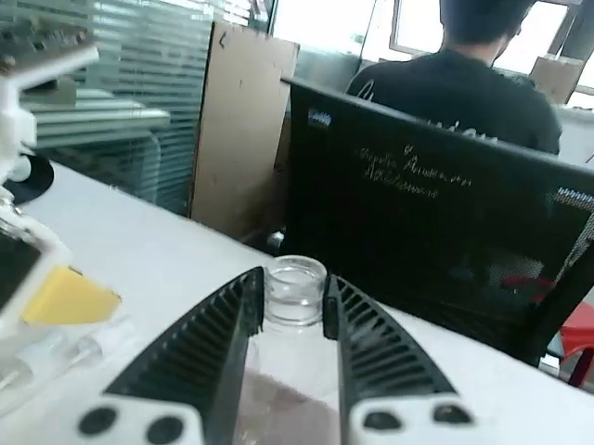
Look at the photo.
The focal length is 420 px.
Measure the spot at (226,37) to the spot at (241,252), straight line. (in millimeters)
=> 547
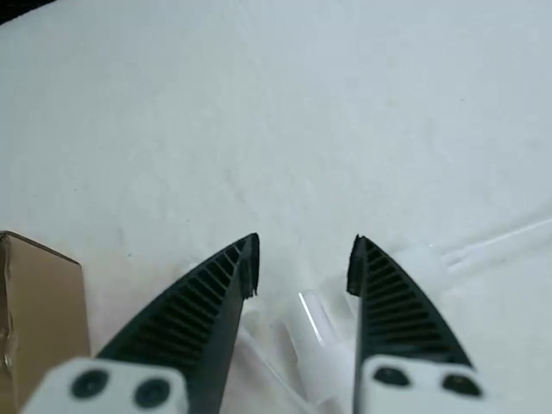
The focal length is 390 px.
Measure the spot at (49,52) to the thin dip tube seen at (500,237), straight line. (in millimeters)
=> 341
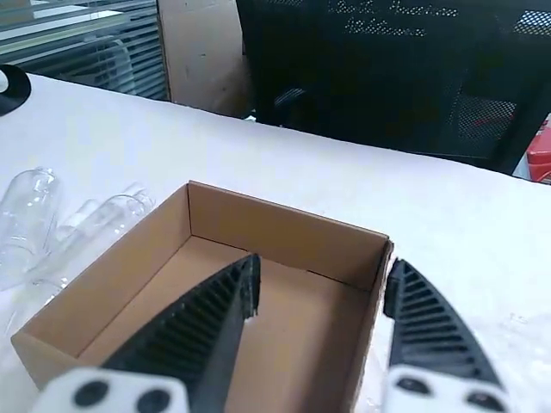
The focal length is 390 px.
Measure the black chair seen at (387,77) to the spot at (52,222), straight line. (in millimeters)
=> 429
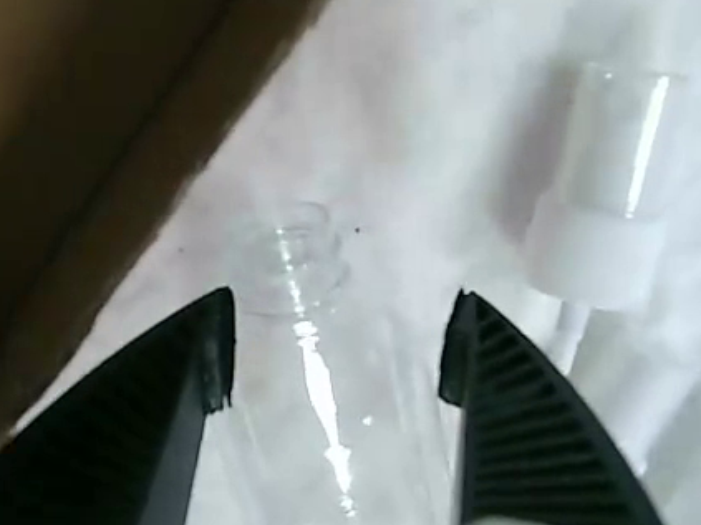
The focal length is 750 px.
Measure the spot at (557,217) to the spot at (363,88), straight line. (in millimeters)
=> 45
